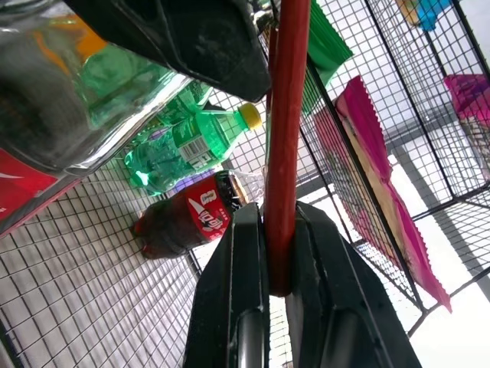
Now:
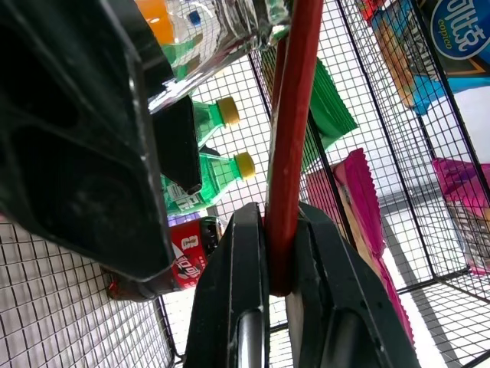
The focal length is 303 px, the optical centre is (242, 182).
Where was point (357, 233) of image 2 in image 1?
[366, 162]
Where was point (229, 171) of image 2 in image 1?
[236, 124]
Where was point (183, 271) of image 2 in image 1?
[206, 224]
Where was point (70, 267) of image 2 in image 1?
[104, 235]
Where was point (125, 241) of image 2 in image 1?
moved
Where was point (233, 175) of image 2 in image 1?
[240, 127]
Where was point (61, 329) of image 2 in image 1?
[109, 288]
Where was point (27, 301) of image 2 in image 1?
[73, 267]
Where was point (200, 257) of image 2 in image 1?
[220, 210]
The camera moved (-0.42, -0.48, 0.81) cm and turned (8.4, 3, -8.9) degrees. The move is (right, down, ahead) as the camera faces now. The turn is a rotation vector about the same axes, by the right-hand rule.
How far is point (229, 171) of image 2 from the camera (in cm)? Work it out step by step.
In image 1: (236, 124)
Lens distortion: small
Without the rotation = (236, 124) rotated by (-8.4, -3, 8.9) degrees = (226, 167)
Shift in y = 167 - 171 = -4 px, too small to triangulate
Depth ≈ 32.6 cm
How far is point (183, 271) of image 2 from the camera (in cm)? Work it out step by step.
In image 1: (206, 224)
Lens distortion: small
Without the rotation = (206, 224) rotated by (-8.4, -3, 8.9) degrees = (179, 263)
Shift in y = 263 - 271 = -8 px, too small to triangulate
Depth ≈ 25.8 cm
